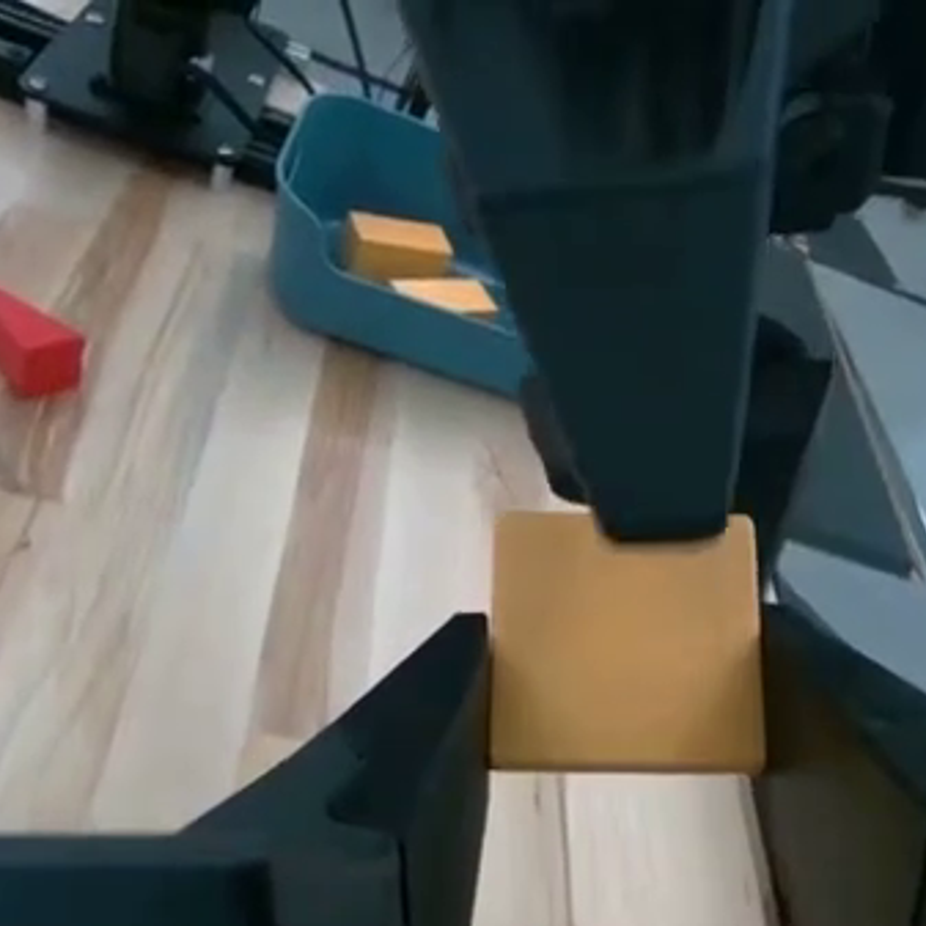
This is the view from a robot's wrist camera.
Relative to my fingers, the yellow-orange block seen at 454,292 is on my left.
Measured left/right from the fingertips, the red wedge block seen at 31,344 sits 22 cm to the left.
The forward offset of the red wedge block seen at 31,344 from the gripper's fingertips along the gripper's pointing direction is 28 cm.
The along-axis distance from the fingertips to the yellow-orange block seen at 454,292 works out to 44 cm.
